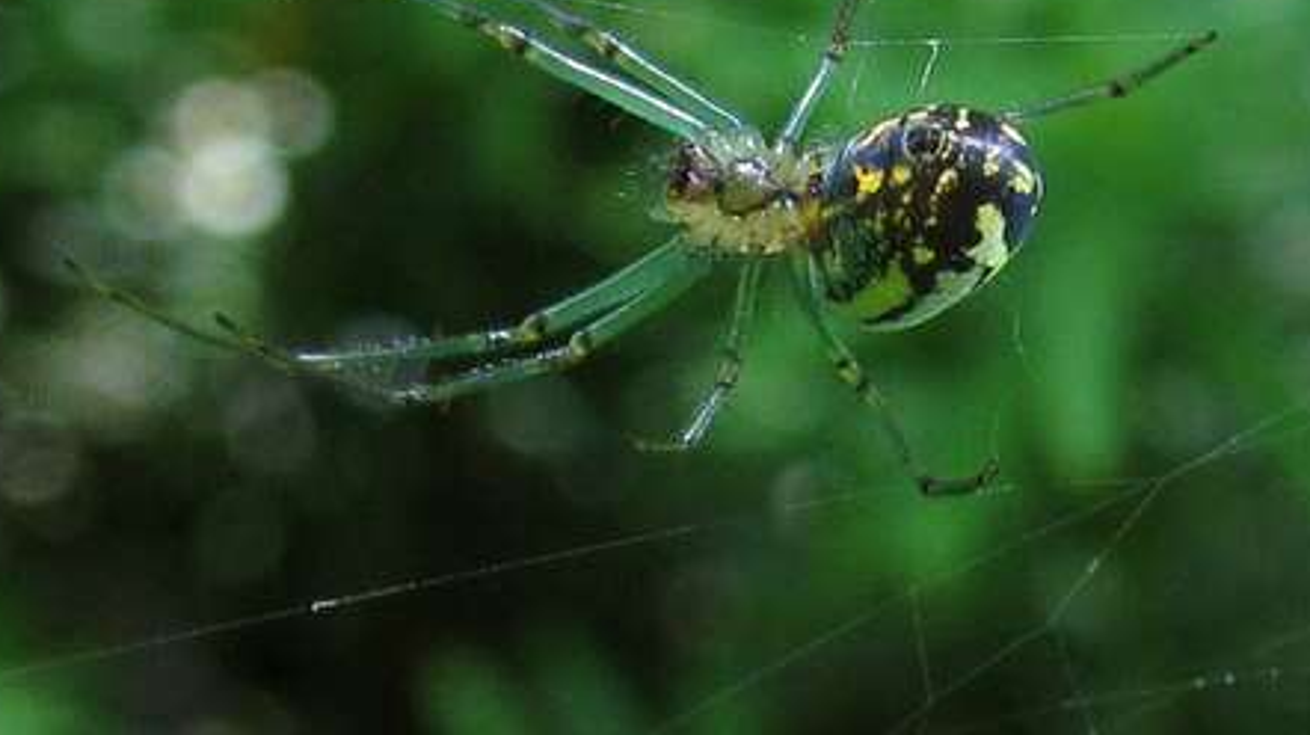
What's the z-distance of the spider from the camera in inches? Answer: 2.3
